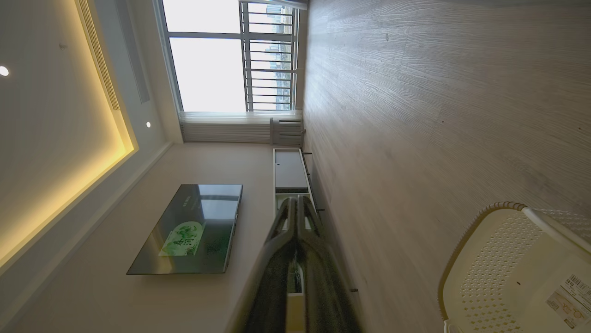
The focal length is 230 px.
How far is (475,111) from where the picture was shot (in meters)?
0.55

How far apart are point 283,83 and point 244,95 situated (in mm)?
759

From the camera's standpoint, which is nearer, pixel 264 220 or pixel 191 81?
pixel 264 220

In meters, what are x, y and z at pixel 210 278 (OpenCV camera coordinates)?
(-0.661, 0.881, 1.781)

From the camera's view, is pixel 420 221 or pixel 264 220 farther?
pixel 264 220

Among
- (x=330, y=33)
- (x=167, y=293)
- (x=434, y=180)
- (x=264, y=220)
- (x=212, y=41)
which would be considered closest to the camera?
(x=434, y=180)

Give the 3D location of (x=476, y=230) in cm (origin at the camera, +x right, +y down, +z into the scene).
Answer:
(30.4, 10.7, 37.3)

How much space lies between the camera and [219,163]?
3.37 m

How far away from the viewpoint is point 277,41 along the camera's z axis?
3641 mm

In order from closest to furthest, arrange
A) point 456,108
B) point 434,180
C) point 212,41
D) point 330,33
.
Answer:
point 456,108 → point 434,180 → point 330,33 → point 212,41

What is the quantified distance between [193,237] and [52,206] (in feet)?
4.68

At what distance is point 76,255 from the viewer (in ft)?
6.50

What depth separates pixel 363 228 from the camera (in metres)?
1.31

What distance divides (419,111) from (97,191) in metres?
3.18

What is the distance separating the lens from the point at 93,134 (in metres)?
2.61

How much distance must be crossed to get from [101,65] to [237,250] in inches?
110.18

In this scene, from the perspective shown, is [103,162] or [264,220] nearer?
[264,220]

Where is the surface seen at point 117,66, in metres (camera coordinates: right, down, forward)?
(-2.386, -1.347, 3.000)

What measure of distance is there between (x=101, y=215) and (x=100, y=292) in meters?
1.02

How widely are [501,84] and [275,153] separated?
2.31 meters

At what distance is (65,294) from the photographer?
1663 mm

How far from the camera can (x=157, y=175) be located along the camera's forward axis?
312.1cm

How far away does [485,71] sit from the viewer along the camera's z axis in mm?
512
